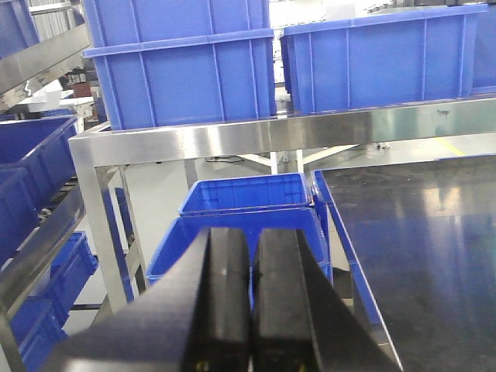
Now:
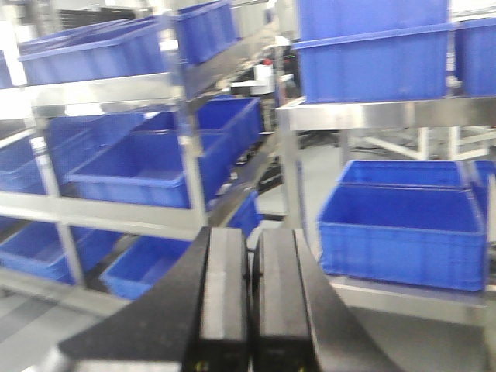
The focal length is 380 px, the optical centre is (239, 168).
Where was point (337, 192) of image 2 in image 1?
[177, 227]
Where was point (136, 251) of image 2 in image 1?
out of view
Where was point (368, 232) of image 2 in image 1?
hidden
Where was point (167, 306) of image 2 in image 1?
on the gripper
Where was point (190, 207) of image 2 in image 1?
out of view
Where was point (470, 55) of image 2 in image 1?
[295, 66]
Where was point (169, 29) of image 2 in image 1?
out of view
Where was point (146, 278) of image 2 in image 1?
out of view
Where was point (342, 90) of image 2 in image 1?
[156, 110]
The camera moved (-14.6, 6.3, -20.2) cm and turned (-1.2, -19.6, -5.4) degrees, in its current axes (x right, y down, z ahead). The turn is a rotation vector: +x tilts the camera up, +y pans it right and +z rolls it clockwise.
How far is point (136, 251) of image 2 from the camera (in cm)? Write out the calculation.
In image 1: out of view, so can't triangulate
Depth by eye ≈ 154.8 cm
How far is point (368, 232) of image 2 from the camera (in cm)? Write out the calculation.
In image 1: hidden, so can't triangulate
Depth by eye ≈ 102.9 cm
